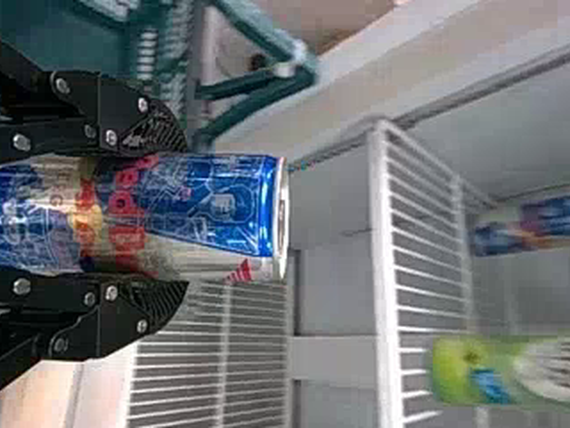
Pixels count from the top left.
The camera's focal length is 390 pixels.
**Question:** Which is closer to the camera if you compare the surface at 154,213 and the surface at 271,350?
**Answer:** The surface at 154,213

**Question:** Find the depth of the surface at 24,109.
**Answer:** About 12.0 centimetres

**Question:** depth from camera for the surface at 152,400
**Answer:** About 62.1 centimetres

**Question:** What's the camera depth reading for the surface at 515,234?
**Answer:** About 40.2 centimetres

